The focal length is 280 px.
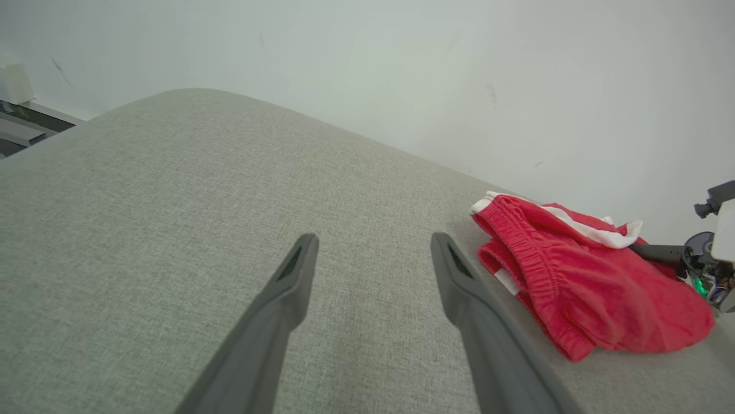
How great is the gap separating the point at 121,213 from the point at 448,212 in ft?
0.858

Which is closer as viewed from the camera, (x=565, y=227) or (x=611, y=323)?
(x=611, y=323)

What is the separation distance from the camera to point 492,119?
21.25 inches

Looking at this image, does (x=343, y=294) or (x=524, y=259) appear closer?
(x=343, y=294)

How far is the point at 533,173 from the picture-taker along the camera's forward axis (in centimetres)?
59.1

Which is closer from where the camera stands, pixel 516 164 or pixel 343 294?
pixel 343 294

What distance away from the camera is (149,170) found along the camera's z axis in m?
0.210

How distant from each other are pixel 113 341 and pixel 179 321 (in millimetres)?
27

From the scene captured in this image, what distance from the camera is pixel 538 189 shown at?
1.998ft

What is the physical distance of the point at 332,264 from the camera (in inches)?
7.43

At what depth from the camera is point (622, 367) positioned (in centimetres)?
19.8

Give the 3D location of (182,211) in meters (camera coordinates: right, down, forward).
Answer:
(-0.127, -0.005, 0.188)

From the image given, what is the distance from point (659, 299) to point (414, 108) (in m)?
0.453

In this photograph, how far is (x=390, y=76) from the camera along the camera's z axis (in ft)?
1.692

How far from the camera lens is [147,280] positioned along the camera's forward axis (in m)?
0.147

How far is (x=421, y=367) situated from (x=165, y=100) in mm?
375

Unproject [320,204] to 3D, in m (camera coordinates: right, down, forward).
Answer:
(-0.040, -0.012, 0.231)
